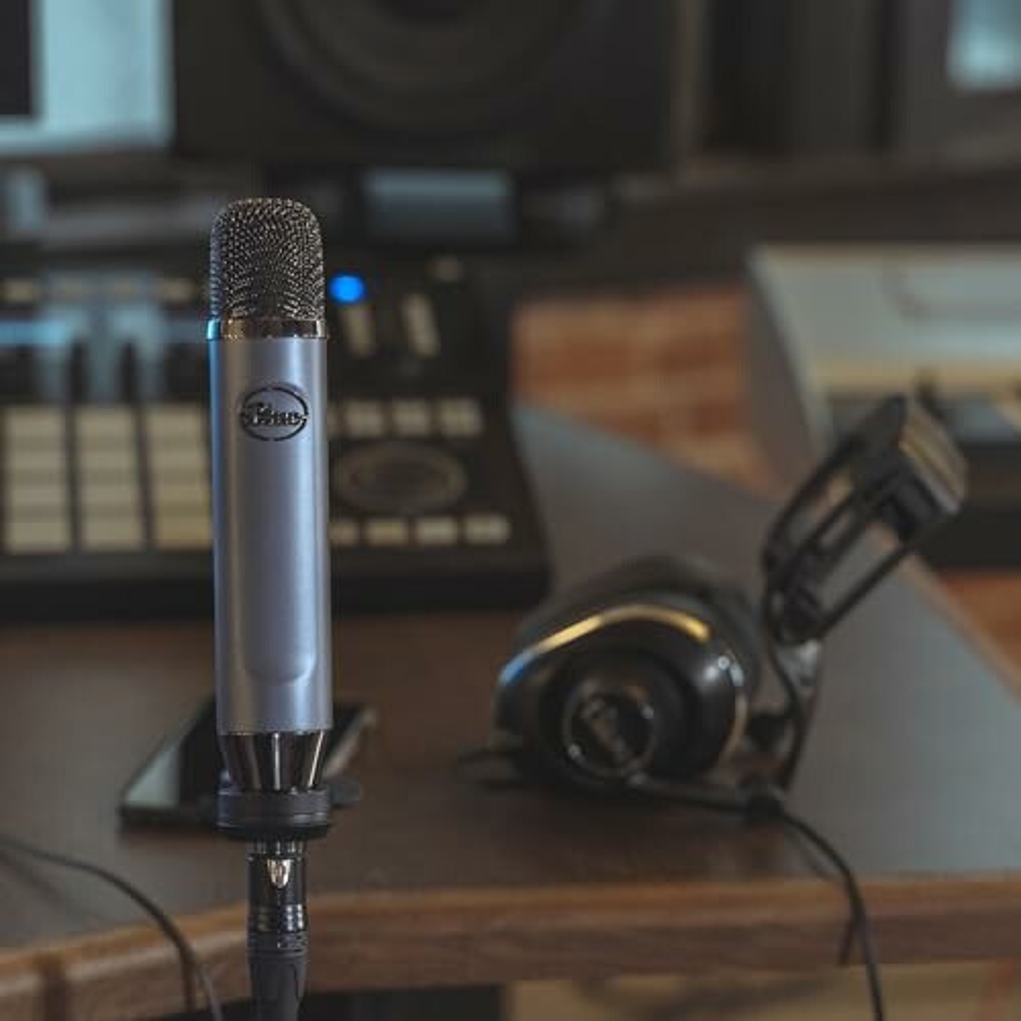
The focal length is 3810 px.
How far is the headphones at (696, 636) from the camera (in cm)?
152.8
